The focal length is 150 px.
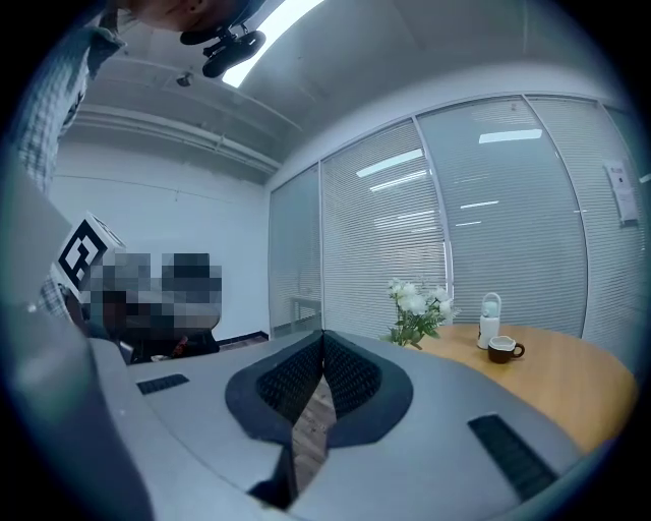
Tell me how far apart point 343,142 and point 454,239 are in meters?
1.452

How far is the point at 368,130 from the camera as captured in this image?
1231 millimetres

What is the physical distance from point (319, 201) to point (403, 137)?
101.9 centimetres

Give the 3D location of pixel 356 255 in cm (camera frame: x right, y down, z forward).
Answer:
(25.7, -1.3, 130.0)

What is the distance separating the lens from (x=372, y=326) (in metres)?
1.153

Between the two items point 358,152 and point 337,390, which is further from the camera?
point 358,152

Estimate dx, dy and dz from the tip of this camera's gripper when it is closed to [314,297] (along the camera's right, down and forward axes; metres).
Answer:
(-0.119, 0.377, 1.501)

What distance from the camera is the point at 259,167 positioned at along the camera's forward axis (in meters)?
2.133

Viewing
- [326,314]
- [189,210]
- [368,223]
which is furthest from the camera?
[189,210]

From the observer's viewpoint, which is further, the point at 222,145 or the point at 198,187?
the point at 198,187

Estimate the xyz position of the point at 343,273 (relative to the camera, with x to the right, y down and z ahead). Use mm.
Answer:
(151, 143, 1377)

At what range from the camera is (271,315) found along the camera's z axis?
216.5 centimetres

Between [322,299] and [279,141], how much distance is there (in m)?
2.758

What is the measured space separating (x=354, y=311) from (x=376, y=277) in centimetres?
36.5

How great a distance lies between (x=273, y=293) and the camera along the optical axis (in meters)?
2.136

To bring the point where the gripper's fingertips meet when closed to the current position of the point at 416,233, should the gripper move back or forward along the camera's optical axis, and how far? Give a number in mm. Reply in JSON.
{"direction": "forward", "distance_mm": 889}

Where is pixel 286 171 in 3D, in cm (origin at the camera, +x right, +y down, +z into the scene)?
(-60.7, -129.8, 210.1)

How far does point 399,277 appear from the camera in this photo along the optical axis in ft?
3.468

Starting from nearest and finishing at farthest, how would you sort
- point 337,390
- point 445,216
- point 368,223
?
point 337,390
point 445,216
point 368,223

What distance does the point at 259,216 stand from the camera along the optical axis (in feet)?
7.847

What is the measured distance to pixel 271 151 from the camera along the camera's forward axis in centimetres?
240.6

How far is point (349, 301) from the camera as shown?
1.316 metres

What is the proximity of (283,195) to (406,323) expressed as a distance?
2.235 meters

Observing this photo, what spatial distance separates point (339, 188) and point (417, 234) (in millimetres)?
876

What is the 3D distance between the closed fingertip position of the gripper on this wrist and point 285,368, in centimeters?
4.7

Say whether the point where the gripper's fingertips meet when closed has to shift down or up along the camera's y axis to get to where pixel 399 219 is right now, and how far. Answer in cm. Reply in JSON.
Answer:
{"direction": "up", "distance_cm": 34.1}

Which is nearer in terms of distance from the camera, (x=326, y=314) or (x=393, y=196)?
(x=393, y=196)
